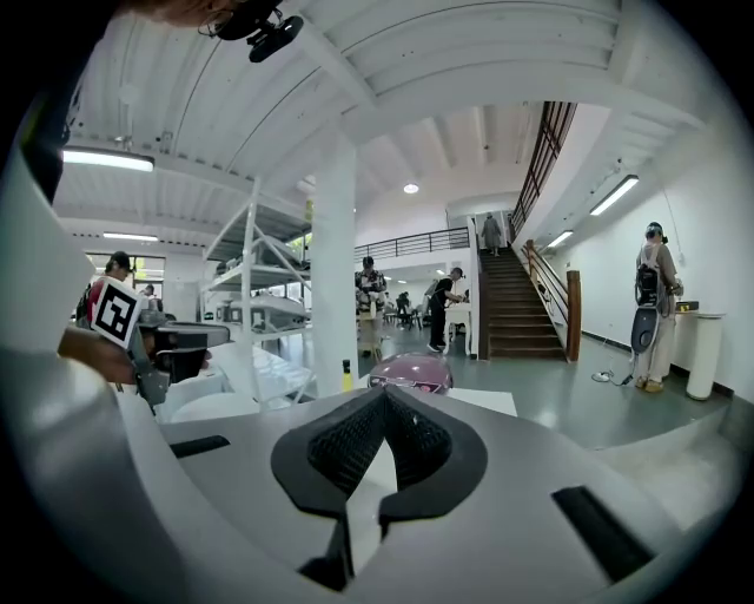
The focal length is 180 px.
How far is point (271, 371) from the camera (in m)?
1.328
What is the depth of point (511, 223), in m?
5.014
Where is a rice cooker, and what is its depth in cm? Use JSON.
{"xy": [410, 372], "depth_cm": 52.3}
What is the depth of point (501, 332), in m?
2.767
